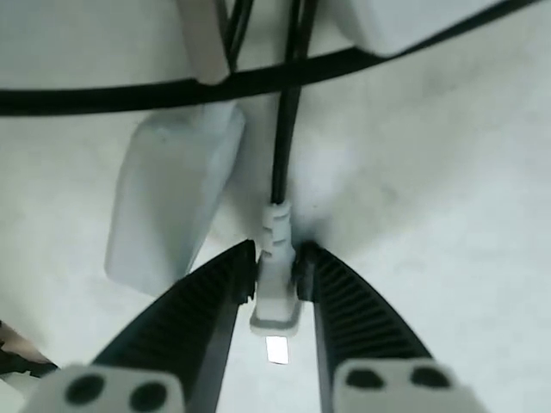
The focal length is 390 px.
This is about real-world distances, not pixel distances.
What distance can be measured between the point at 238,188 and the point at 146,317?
0.044 meters

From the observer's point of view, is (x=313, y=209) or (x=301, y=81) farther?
(x=313, y=209)

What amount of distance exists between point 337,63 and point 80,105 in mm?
56

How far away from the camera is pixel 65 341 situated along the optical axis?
19.5 cm

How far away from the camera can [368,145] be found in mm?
100

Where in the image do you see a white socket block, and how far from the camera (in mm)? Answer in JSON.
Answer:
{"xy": [172, 206], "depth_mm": 100}

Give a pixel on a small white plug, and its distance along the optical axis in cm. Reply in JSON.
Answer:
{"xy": [275, 298], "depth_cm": 12.3}

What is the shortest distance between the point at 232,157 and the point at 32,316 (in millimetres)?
151

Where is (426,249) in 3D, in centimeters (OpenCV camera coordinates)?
(4.5, 1.4, 11.4)

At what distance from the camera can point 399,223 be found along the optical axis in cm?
11.1

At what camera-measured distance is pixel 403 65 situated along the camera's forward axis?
0.088 m

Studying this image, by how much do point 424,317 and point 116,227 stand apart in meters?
0.101

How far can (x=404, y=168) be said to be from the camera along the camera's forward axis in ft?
0.333

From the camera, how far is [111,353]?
86 mm

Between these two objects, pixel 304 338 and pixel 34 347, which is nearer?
pixel 304 338

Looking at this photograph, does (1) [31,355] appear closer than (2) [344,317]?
No

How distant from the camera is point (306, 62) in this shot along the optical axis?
81 millimetres

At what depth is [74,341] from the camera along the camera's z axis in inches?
7.57

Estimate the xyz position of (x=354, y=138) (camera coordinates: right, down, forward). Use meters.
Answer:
(0.021, -0.016, 0.100)
